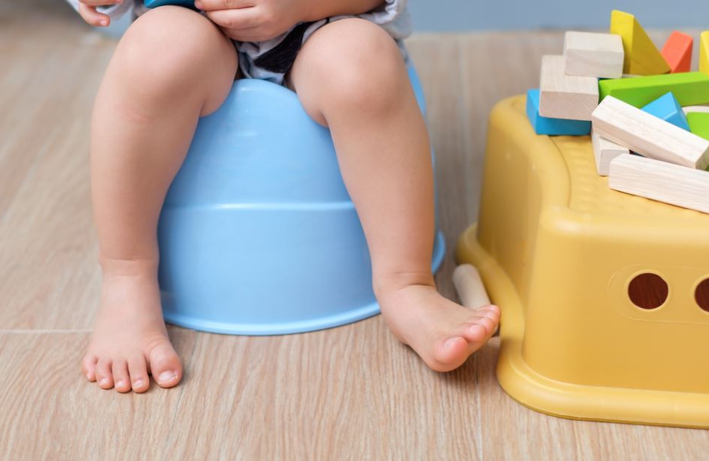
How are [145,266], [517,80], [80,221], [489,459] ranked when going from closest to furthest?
[489,459], [145,266], [80,221], [517,80]

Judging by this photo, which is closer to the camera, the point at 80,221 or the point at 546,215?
the point at 546,215

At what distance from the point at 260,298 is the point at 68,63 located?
946 millimetres

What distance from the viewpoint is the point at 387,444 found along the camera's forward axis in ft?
2.56

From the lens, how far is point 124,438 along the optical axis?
79 centimetres

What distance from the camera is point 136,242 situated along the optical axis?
0.89 metres

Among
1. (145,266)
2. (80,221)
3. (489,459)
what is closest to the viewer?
(489,459)

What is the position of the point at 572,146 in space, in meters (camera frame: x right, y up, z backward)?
(0.21, 0.08, -0.89)

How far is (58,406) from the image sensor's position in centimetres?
83

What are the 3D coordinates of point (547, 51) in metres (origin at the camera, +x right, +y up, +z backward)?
(0.35, 0.32, -1.66)

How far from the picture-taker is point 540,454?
30.2 inches

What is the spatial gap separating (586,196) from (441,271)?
28 cm

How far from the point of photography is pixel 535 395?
31.9 inches

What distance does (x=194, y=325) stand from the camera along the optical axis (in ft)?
3.07

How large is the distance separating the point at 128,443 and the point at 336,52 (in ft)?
1.27

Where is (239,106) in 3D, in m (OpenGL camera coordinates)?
(-0.11, 0.12, -0.88)

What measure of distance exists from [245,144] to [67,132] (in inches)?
24.5

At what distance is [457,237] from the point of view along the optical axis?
1111mm

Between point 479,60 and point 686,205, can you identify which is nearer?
point 686,205

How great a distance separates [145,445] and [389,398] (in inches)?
8.5

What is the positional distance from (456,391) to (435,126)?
627 millimetres

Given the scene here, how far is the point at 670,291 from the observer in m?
0.75
